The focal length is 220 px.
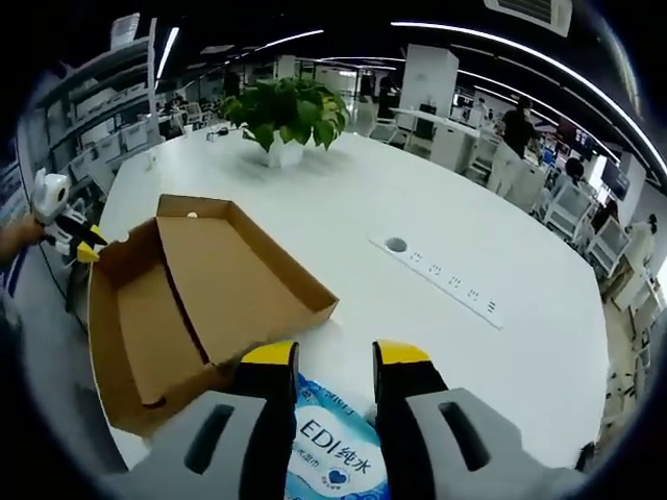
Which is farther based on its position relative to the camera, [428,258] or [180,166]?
[180,166]

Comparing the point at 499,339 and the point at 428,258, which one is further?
the point at 428,258

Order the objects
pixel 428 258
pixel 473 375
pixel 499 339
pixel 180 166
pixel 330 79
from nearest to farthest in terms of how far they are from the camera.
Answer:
pixel 473 375 < pixel 499 339 < pixel 428 258 < pixel 180 166 < pixel 330 79

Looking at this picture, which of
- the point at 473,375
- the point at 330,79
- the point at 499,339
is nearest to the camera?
the point at 473,375

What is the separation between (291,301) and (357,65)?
6456mm

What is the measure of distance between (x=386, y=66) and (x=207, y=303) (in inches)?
244.43

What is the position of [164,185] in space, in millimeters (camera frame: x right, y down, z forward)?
(-578, -206, 560)

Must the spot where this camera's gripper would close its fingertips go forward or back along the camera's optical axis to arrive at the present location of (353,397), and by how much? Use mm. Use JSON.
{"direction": "forward", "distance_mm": 76}

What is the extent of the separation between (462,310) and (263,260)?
1.061 ft

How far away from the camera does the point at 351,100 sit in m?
4.771

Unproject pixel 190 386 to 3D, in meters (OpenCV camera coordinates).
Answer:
(-0.123, 0.120, 0.128)

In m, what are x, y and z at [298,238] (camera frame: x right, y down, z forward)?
(-0.066, -0.016, 0.400)

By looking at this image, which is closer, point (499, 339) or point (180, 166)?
point (499, 339)

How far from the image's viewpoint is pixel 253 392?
0.061 m

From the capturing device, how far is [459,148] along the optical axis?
230.5 centimetres

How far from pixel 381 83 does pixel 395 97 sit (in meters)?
0.534

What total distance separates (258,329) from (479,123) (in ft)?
18.328

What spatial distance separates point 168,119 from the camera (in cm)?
335.1

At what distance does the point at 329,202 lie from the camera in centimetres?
49.7

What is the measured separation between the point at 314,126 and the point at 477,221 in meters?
0.504

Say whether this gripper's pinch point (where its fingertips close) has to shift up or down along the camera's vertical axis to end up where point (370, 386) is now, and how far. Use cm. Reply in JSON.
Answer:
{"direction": "down", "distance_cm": 10.7}

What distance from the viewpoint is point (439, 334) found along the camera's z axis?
0.869 ft

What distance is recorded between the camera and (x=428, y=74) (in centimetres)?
361.3

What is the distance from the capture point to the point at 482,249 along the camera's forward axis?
0.409 m

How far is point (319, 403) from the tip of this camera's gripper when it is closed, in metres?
0.108

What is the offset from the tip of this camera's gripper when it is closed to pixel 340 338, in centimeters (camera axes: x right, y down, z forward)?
(-0.4, 6.0, 13.3)

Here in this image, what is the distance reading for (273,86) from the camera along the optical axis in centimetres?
42.4
